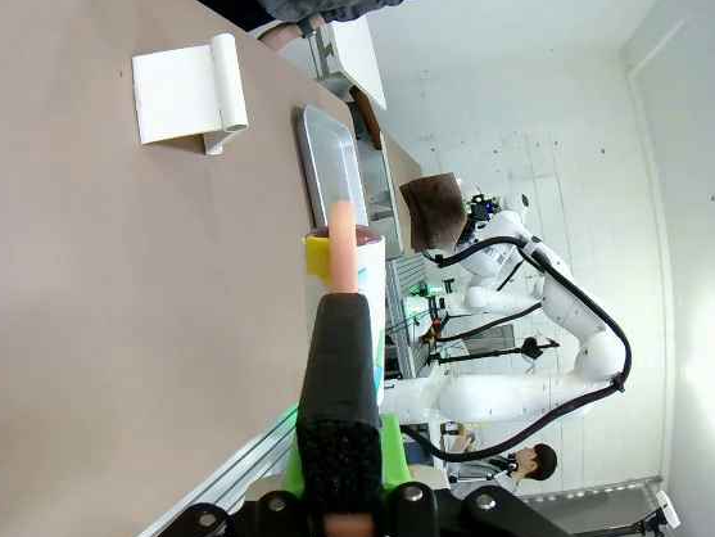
If a pan meant to centre the white stand at (188, 88) went the right way but far too far, which edge of the view would the white stand at (188, 88) drift toward, right or left?
[1] right
[2] left
=> [1]
In normalised coordinates running from -1 at the right edge to +1 at the left edge, is the white stand at (188, 88)'s horizontal coordinate negative or positive?
[1] positive
[2] negative
=> [1]
